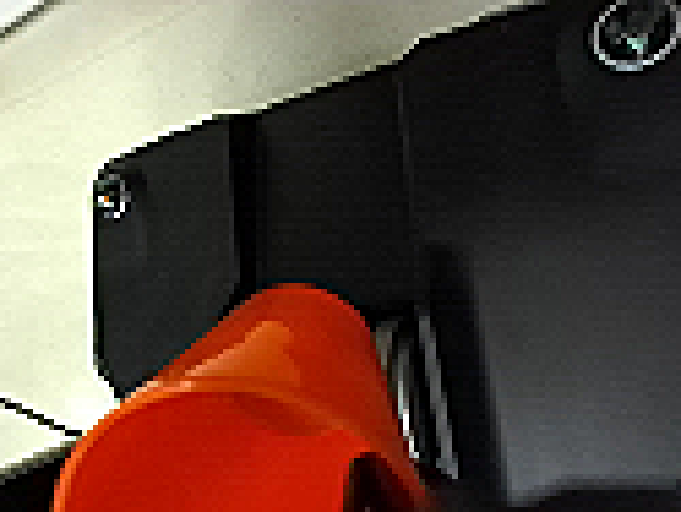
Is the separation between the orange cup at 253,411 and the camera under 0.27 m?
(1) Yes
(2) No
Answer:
(1) Yes
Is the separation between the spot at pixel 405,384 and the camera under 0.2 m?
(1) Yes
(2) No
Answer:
(2) No
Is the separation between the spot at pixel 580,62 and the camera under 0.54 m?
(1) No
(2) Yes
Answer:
(2) Yes
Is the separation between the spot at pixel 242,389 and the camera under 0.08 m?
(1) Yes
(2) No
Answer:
(2) No
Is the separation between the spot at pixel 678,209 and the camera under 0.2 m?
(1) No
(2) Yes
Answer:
(1) No
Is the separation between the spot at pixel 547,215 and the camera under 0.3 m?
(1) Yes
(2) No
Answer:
(2) No
